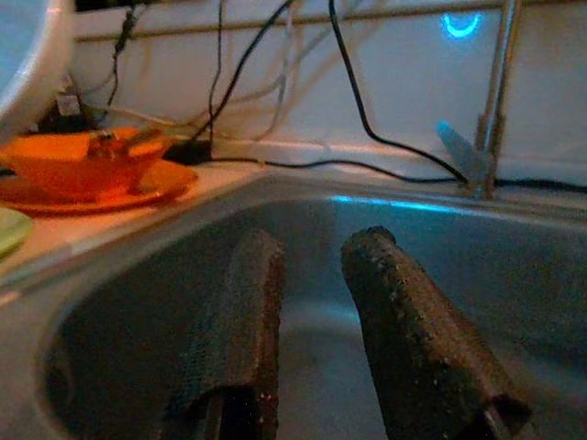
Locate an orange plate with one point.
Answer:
[170, 185]
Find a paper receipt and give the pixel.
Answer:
This photo doesn't show any paper receipt.
